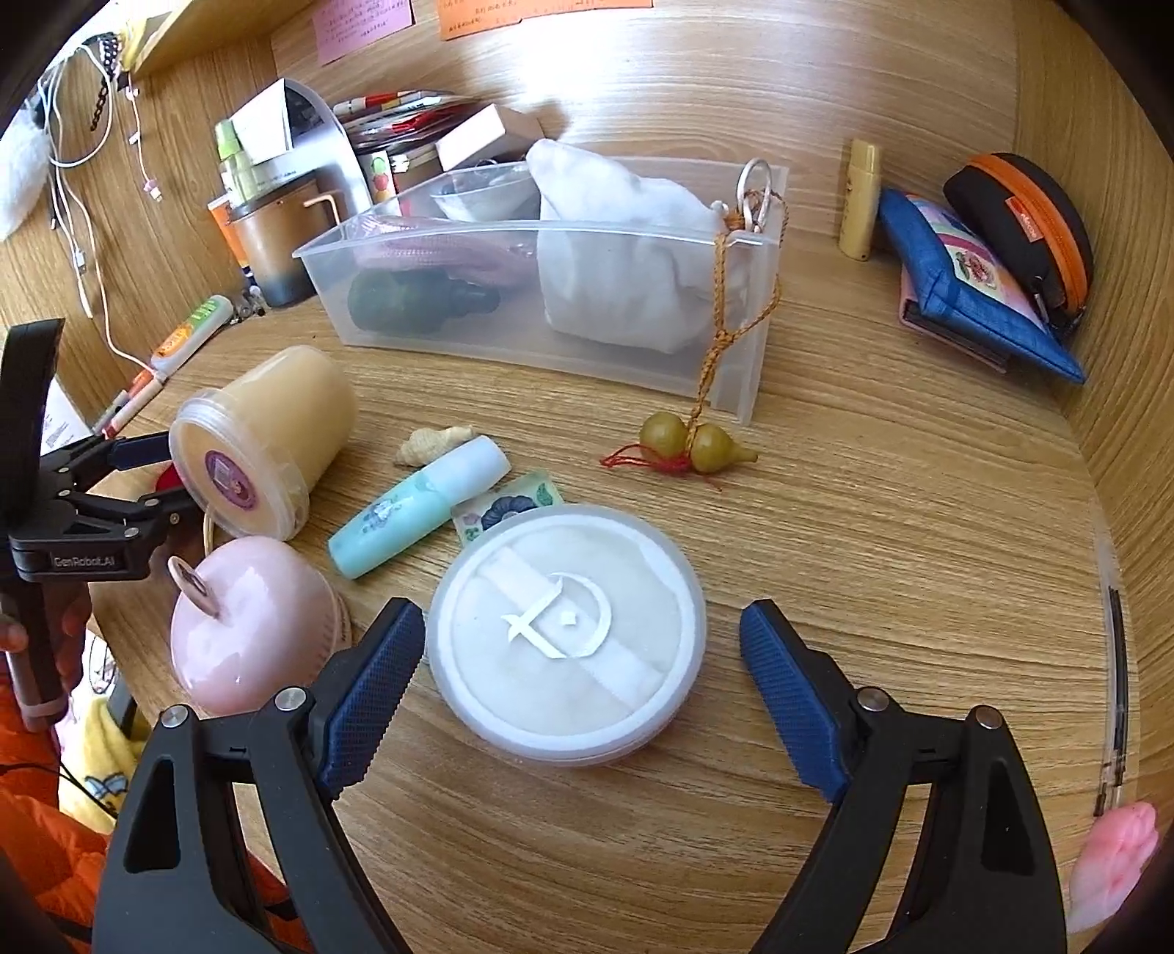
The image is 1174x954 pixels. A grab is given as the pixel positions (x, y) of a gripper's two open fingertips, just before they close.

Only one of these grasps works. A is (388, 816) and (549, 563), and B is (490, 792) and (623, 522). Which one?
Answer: B

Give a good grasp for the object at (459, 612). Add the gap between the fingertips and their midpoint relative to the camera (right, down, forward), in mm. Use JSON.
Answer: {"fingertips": [[420, 694], [721, 592]], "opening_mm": 87, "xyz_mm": [-2, 43, 114]}

